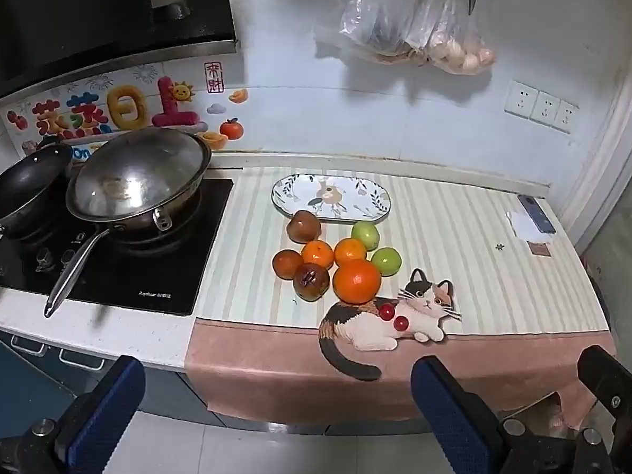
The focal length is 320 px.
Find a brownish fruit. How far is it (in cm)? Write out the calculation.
Position in the image: (305, 227)
Edge pixels: (295, 242), (313, 214)
Size in the image = √((313 - 295)² + (242 - 214)²) = 33 px
Physical size ≈ 6.5 cm
Distance = focal length · physical size / size in the image = 320 · 6.5 / 33 = 63.0 cm
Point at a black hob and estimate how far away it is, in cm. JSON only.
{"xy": [157, 277], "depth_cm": 61.8}
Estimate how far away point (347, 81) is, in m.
0.65
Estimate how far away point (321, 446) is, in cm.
107.8
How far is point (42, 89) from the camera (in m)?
0.58
